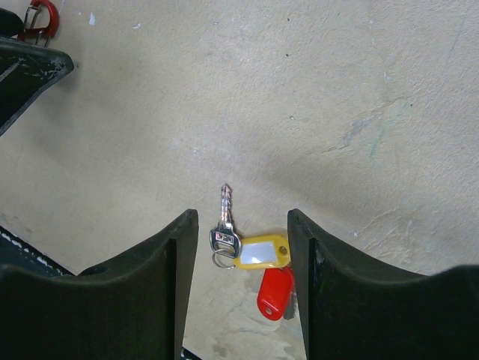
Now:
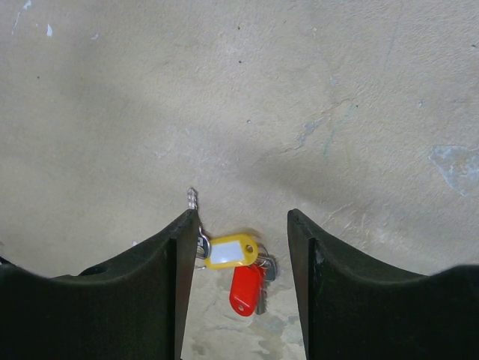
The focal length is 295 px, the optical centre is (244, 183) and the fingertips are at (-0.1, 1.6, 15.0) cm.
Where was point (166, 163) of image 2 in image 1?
[201, 158]
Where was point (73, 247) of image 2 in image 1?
[99, 239]
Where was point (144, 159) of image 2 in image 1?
[179, 152]
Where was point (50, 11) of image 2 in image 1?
[94, 0]
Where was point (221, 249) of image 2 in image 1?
[252, 249]
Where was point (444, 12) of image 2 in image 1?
out of view
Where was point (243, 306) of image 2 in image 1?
[271, 309]
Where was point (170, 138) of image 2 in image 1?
[207, 132]
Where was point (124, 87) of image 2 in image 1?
[163, 78]
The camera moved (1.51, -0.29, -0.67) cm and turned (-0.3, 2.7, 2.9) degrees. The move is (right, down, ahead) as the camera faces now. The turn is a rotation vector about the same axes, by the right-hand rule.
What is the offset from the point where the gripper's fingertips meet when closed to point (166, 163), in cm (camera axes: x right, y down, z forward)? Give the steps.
Same point in image 1: (201, 158)
Lens distortion: small
With the camera's turn undone = (201, 158) rotated by (0.3, -2.7, -2.9) degrees = (185, 159)
Parallax in x = 185 - 166 = 19 px
Pixels from centre = 185 - 244 = -59 px
Depth = (focal length * move right - pixels from centre * move ahead) / parallax = (295 * 1.51 - (-59) * (-0.67)) / 19 = (445.45 - 39.53) / 19 = 405.92 / 19 = 21.4 cm
Right of the camera = (x - centre x) * depth / focal length = (166 - 244) * 21.4 / 295 = -5.7 cm
Down from the camera = (y - centre y) * depth / focal length = (163 - 183) * 21.4 / 295 = -1.5 cm
From the fingertips = (right, down, depth) - fingertips = (-5.7, -1.5, 21.4) - (-0.1, 1.6, 15.0) = (-5.6, -3.1, 6.4) cm
If I closed now, would that point be between the fingertips? no
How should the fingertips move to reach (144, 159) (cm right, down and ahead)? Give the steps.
Same point in image 1: (179, 152)
Lens distortion: small
With the camera's turn undone = (179, 152) rotated by (0.3, -2.7, -2.9) degrees = (163, 154)
Parallax in x = 163 - 144 = 19 px
Pixels from centre = 163 - 244 = -81 px
Depth = (focal length * move right - pixels from centre * move ahead) / parallax = (295 * 1.51 - (-81) * (-0.67)) / 19 = (445.45 - 54.27) / 19 = 391.18 / 19 = 20.6 cm
Right of the camera = (x - centre x) * depth / focal length = (144 - 244) * 20.6 / 295 = -7.0 cm
Down from the camera = (y - centre y) * depth / focal length = (159 - 183) * 20.6 / 295 = -1.7 cm
From the fingertips = (right, down, depth) - fingertips = (-7.0, -1.7, 20.6) - (-0.1, 1.6, 15.0) = (-6.9, -3.3, 5.6) cm
If I closed now, would that point be between the fingertips? no
